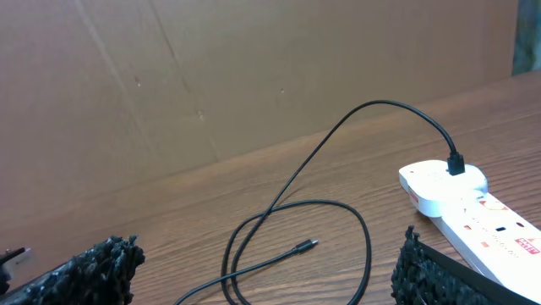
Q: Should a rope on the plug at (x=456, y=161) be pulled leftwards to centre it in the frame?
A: yes
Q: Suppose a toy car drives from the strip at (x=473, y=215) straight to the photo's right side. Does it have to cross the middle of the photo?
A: no
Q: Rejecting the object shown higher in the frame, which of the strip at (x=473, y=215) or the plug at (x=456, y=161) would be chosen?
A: the strip
